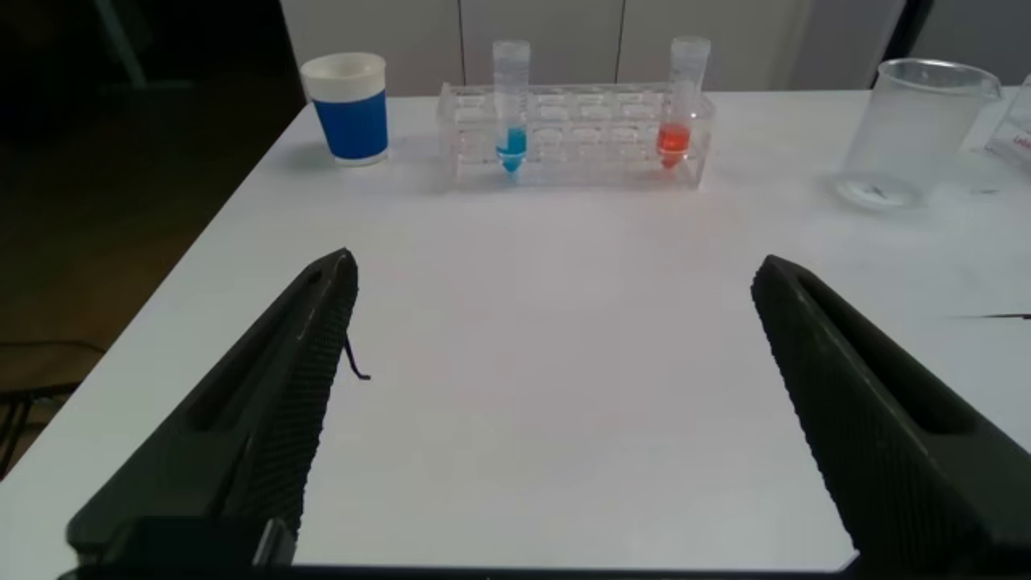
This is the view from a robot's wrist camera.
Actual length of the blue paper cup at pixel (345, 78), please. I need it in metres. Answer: about 0.107 m
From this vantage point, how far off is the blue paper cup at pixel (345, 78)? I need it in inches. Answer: about 18.1 in
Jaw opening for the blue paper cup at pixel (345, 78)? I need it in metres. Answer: about 0.064 m
